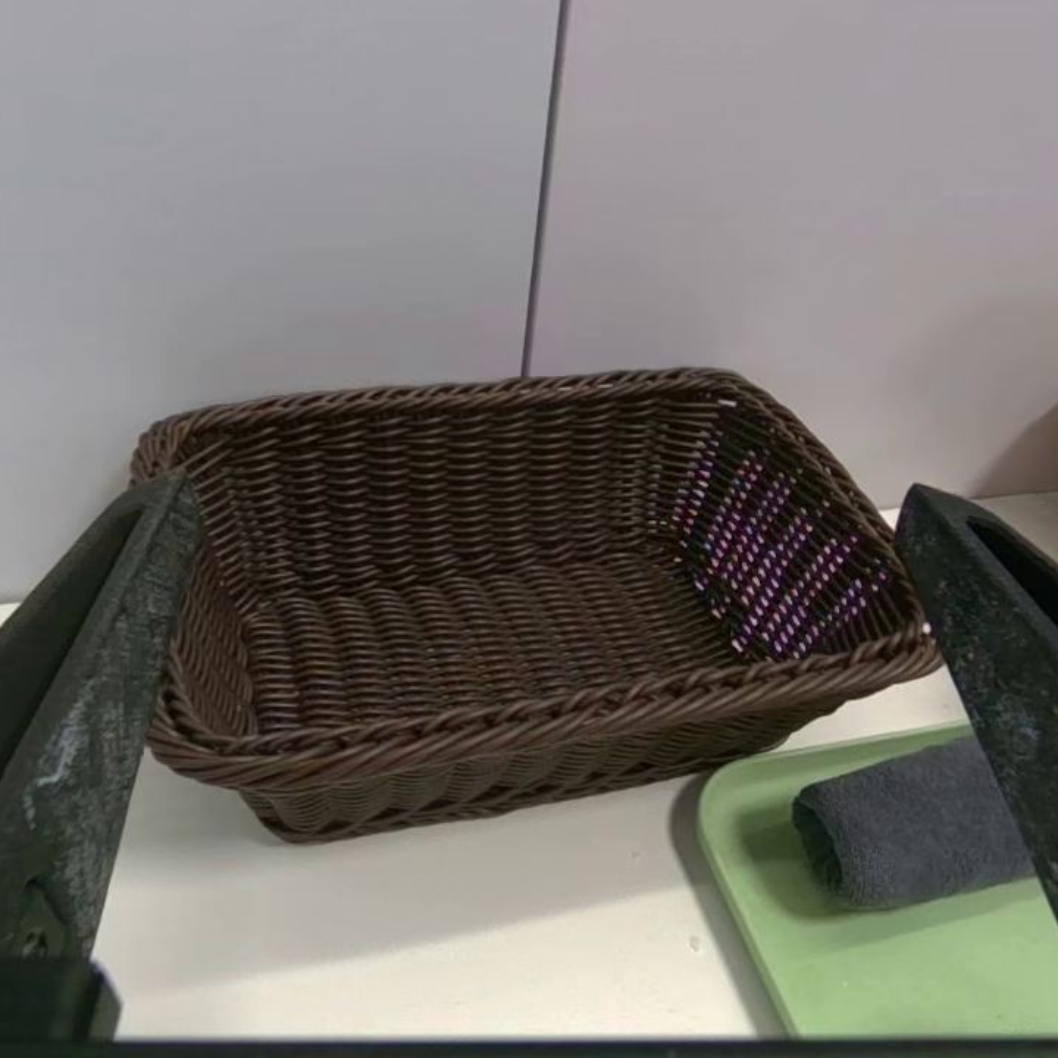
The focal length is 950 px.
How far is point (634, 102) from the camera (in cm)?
38.3
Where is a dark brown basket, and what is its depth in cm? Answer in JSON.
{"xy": [553, 585], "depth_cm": 48.5}
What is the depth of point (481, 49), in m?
0.358
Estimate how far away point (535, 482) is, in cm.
47.4
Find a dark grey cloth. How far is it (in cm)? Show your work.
Position in the image: (905, 825)
Endpoints: (887, 762), (929, 898)
Apparent size = √((929 - 887)² + (898 - 762)²) = 142 px
Physical size ≈ 4.9 cm
Distance from the camera = focal length · physical size / apparent size = 950 · 4.9 / 142 = 32.8 cm
